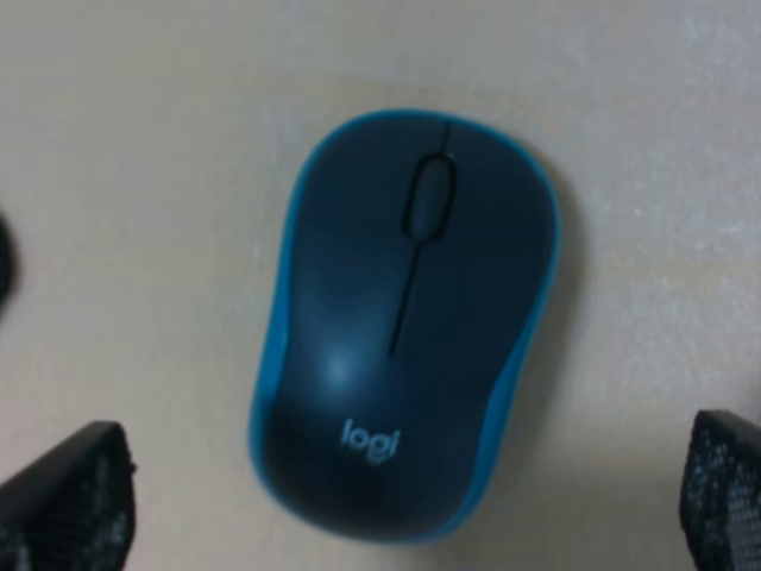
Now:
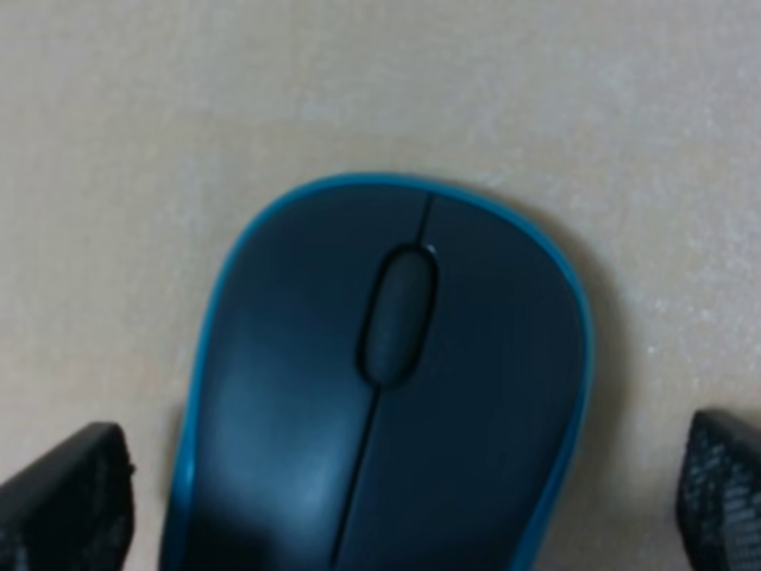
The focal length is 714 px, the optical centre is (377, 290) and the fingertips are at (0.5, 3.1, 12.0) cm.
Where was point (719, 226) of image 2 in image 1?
[650, 150]
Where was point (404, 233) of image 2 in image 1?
[432, 145]
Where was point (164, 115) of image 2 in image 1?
[246, 72]
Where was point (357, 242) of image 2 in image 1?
[400, 150]
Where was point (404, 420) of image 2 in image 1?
[434, 267]
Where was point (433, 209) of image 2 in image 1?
[451, 129]
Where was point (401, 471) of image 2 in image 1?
[432, 301]
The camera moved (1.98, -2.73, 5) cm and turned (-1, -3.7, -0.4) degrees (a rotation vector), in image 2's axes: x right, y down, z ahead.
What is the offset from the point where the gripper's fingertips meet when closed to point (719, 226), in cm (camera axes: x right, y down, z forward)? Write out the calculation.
Match in image 1: (650, 150)
Lens distortion: small
Without the rotation = (650, 150) rotated by (1, 3.7, 0.4) degrees = (706, 135)
Disparity in y = 135 - 226 = -91 px
Pixels from centre = 135 - 290 = -155 px
Depth = (focal length * move down - pixels from centre * move ahead) / disparity = (714 * (-2.73) - (-155) * 5) / (-91) = (-1949.22 - (-775)) / (-91) = -1174.22 / (-91) = 12.9 cm
Right of the camera = (x - centre x) * depth / focal length = (719 - 377) * 12.9 / 714 = 6.2 cm
Down from the camera = (y - centre y) * depth / focal length = (226 - 290) * 12.9 / 714 = -1.2 cm
Offset = (right, down, depth) - fingertips = (6.2, -1.2, 12.9) - (0.5, 3.1, 12.0) = (5.7, -4.3, 0.9) cm
Between the fingers? no
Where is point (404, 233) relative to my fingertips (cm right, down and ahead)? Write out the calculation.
Match in image 1: (432, 145)
Lens distortion: small
Without the rotation = (432, 145) rotated by (1, 3.7, 0.4) degrees = (480, 131)
Disparity in y = 131 - 233 = -102 px
Pixels from centre = 131 - 290 = -159 px
Depth = (focal length * move down - pixels from centre * move ahead) / disparity = (714 * (-2.73) - (-159) * 5) / (-102) = (-1949.22 - (-795)) / (-102) = -1154.22 / (-102) = 11.3 cm
Right of the camera = (x - centre x) * depth / focal length = (404 - 377) * 11.3 / 714 = 0.4 cm
Down from the camera = (y - centre y) * depth / focal length = (233 - 290) * 11.3 / 714 = -0.9 cm
Offset = (right, down, depth) - fingertips = (0.4, -0.9, 11.3) - (0.5, 3.1, 12.0) = (-0.1, -4.0, -0.7) cm
Between the fingers? no
